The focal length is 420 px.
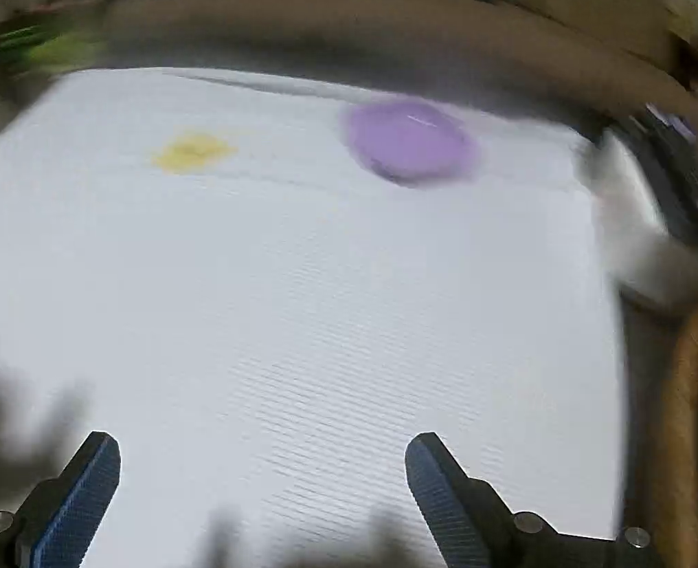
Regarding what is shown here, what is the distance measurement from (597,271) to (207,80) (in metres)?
0.53

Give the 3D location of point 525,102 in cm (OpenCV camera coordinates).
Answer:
(46.4, -45.5, 93.7)

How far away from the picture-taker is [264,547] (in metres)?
0.20

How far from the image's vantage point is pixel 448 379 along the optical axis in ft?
0.91

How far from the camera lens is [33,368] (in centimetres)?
24.4

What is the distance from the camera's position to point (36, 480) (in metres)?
0.20

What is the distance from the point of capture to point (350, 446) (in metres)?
0.24

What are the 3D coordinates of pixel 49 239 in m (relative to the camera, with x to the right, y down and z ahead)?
(-0.279, -0.048, 0.326)

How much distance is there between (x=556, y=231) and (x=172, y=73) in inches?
21.65

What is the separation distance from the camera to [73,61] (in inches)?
43.23

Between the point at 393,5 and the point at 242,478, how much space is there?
3.556 ft

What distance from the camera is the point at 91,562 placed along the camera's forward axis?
172 millimetres

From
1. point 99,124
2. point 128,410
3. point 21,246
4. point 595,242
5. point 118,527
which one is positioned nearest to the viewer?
point 118,527

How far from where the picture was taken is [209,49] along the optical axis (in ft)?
3.20

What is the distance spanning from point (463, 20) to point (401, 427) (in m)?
1.02

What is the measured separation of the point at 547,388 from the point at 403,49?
0.89 meters

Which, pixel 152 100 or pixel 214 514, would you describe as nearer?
pixel 214 514

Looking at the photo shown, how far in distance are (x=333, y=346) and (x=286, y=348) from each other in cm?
3.2

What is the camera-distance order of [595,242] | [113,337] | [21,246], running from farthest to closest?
1. [595,242]
2. [21,246]
3. [113,337]

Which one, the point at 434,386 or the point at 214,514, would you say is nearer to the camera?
the point at 214,514

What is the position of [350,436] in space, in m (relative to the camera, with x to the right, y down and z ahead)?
(0.003, 0.091, 0.246)

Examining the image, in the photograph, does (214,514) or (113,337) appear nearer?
(214,514)

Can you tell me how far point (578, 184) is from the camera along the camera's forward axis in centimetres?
42.7
